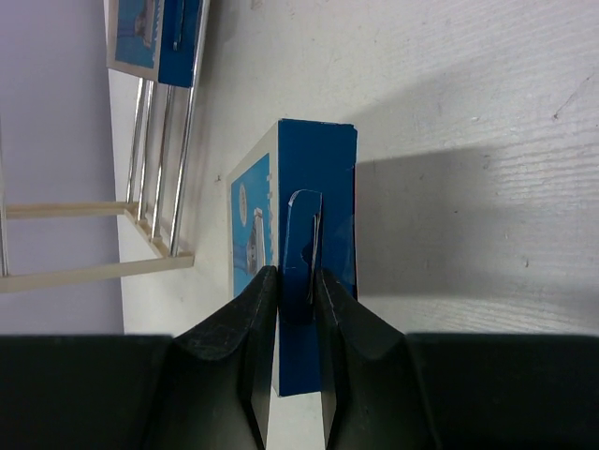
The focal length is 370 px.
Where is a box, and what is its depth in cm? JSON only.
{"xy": [290, 196], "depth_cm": 14.5}
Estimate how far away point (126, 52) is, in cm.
41.1
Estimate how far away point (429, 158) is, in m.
0.211
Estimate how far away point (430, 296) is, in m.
0.215
